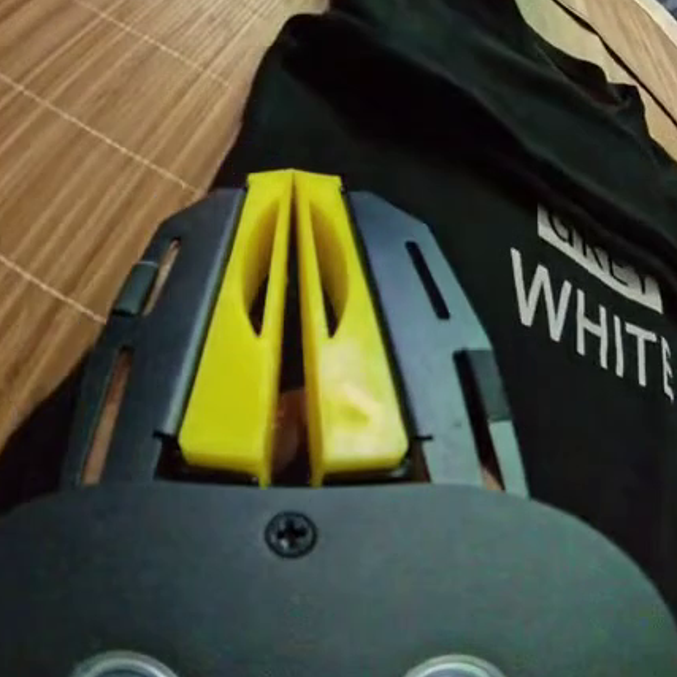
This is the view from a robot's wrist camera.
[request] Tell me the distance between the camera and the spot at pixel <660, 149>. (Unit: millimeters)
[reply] 539
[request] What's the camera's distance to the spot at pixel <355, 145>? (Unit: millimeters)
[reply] 263
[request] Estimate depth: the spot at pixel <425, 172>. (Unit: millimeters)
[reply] 287
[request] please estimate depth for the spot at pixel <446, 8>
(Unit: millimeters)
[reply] 338
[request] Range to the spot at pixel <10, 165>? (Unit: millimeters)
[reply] 169
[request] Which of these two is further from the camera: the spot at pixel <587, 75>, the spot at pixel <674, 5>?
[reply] spot at pixel <674, 5>
